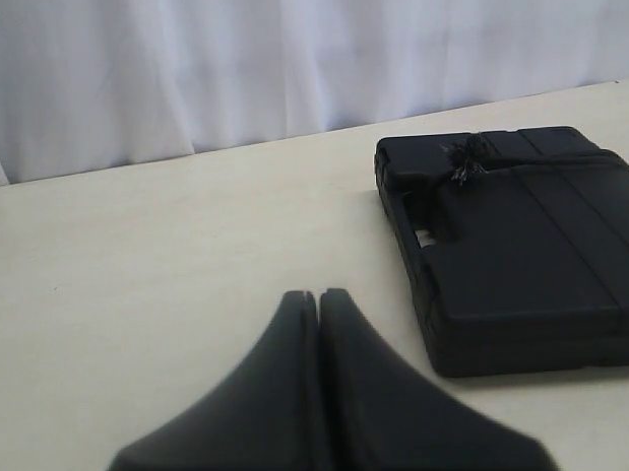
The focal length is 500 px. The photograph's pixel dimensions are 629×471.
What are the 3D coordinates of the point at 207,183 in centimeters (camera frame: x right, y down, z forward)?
(-12.5, -6.1, 58.3)

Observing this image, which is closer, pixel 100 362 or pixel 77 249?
pixel 100 362

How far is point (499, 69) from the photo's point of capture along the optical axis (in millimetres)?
742

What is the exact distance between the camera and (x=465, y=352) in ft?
1.038

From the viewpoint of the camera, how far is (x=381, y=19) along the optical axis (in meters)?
0.649

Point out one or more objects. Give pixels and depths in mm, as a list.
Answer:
- case (528, 259): 341 mm

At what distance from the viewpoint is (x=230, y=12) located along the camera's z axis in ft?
1.881

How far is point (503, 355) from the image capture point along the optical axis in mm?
318

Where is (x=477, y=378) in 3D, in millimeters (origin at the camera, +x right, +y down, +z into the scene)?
(106, 93, 333)

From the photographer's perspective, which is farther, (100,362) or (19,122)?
(19,122)

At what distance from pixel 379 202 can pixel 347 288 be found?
5.60 inches

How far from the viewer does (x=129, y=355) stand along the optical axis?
0.367m

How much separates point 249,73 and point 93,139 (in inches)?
8.14

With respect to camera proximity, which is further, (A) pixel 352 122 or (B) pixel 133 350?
(A) pixel 352 122

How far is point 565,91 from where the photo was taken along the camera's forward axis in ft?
2.508

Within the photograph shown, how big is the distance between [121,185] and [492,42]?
54.4cm

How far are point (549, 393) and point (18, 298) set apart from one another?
1.354 feet

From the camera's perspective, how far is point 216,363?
35.5cm
